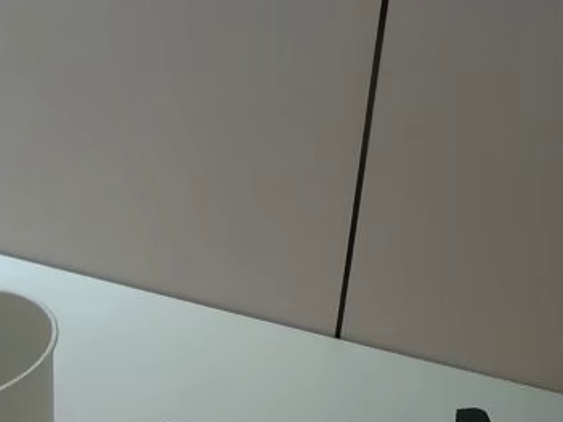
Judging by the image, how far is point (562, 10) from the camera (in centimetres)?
34.9

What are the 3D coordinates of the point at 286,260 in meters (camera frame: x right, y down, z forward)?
(0.004, 0.039, 0.483)

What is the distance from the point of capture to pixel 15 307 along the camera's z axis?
1.052ft

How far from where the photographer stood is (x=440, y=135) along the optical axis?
1.319 feet

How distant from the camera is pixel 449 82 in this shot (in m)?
0.387

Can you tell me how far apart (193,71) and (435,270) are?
0.218 m

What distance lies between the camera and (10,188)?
0.541m

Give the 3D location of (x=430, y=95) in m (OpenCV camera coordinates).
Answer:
(0.093, -0.071, 0.394)

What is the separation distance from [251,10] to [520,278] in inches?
9.92

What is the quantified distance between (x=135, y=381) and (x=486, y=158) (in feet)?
0.928

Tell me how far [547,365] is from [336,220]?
0.613 feet

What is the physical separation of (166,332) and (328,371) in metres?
0.129

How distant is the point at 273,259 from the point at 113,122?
0.157 meters

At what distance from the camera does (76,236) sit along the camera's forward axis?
54.1 centimetres

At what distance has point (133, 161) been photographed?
490mm

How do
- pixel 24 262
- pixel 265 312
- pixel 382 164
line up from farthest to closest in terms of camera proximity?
pixel 24 262 > pixel 265 312 > pixel 382 164

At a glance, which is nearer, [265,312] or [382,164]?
[382,164]

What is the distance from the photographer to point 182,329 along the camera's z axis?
1.613 feet

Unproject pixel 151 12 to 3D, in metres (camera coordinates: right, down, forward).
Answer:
(-0.086, -0.132, 0.434)

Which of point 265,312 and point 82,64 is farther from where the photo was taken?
point 265,312

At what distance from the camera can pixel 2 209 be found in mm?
553

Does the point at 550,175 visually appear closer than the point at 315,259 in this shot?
Yes

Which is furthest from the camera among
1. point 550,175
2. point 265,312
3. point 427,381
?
point 265,312
